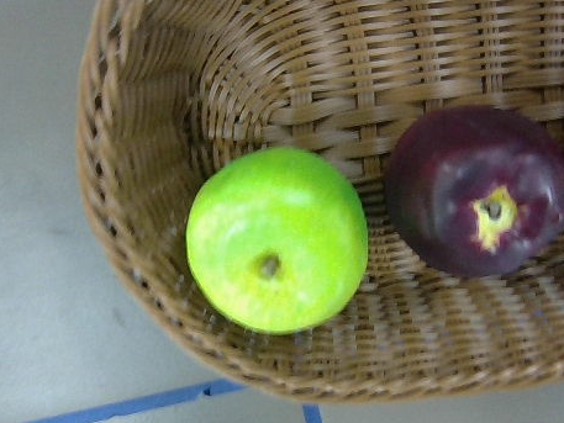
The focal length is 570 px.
Prompt: Which is further off, point column 33, row 227 or point column 515, row 231?
Response: point column 33, row 227

Prompt: Which is further off, point column 195, row 371 or point column 415, row 194?
Response: point column 195, row 371

Prompt: Tell me how far into the scene point column 502, row 374 sits, measured from the camera.
Response: 26.8 cm

